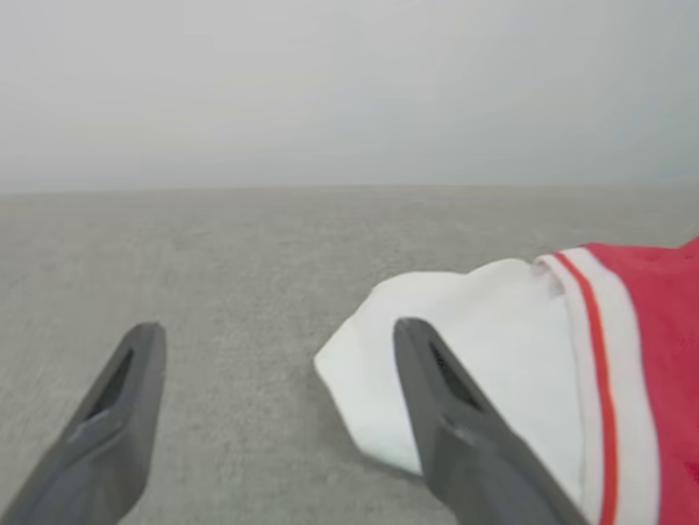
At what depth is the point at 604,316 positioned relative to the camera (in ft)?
0.636

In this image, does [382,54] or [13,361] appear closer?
[13,361]

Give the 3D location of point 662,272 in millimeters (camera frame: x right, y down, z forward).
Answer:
(110, 4, 210)

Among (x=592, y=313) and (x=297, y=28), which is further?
(x=297, y=28)

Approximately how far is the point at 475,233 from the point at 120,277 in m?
0.187

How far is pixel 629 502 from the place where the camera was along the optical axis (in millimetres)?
161

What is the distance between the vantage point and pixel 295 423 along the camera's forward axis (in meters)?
0.201

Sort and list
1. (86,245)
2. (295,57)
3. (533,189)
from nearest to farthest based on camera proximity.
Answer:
(86,245) → (533,189) → (295,57)

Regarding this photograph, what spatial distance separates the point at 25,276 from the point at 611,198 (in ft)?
1.110

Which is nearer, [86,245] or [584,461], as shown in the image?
[584,461]

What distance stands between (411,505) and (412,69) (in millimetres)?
387

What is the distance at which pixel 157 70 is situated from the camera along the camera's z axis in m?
0.449

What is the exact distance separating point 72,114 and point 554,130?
0.421 m

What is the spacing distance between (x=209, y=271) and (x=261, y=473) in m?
0.117

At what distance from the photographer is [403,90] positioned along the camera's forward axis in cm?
49.2

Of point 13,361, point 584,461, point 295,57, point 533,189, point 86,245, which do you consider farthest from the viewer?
point 295,57

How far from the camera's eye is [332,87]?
481mm

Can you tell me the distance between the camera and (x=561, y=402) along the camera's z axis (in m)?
0.178

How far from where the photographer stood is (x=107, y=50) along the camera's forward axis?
43.3 centimetres

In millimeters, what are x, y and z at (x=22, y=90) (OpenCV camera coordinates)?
(-264, -141, 438)

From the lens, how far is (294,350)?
9.08 inches

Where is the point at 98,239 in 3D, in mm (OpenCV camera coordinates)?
(-136, -13, 295)

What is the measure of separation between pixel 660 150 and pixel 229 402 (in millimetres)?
519
